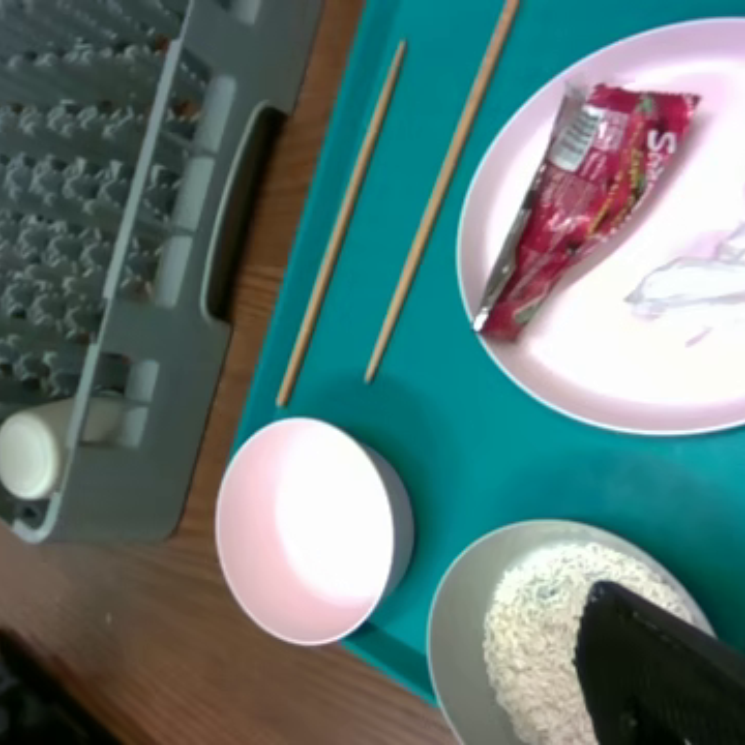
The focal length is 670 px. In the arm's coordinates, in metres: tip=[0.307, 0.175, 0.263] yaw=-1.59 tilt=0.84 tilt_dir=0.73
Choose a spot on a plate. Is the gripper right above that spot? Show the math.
Plate: pixel (603, 363)
Where the gripper would land: (632, 518)
Error right in the picture ≈ -0.007 m
Error up in the picture ≈ 0.072 m
Picture right, in the arm's axes = (cos(yaw), sin(yaw)) = (cos(-1.59), sin(-1.59)) = (-0.019, -1.000)
Picture up, in the arm's axes = (-sin(yaw), cos(yaw)) = (1.000, -0.019)
Move = error right · picture right + error up · picture up = -0.007 · (-0.019, -1.000) + 0.072 · (1.000, -0.019) = (0.072, 0.006) m
Target = tip + move = (0.307, 0.175) + (0.072, 0.006) = (0.379, 0.181) m
Distance to move = √(0.072² + 0.006²) = 0.072 m
Lined up (within 0.02 m)? 0.072 ≥ 0.02, so no
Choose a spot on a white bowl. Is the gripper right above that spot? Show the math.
White bowl: pixel (313, 516)
Where the gripper would land: (632, 518)
Error right in the picture ≈ -0.164 m
Error up in the picture ≈ -0.005 m
Picture right, in the arm's axes = (cos(yaw), sin(yaw)) = (cos(-1.59), sin(-1.59)) = (-0.019, -1.000)
Picture up, in the arm's axes = (-sin(yaw), cos(yaw)) = (1.000, -0.019)
Move = error right · picture right + error up · picture up = -0.164 · (-0.019, -1.000) + (-0.005) · (1.000, -0.019) = (-0.002, 0.164) m
Target = tip + move = (0.307, 0.175) + (-0.002, 0.164) = (0.305, 0.339) m
Distance to move = √((-0.002)² + 0.164²) = 0.164 m
Lined up (within 0.02 m)? 0.164 ≥ 0.02, so no
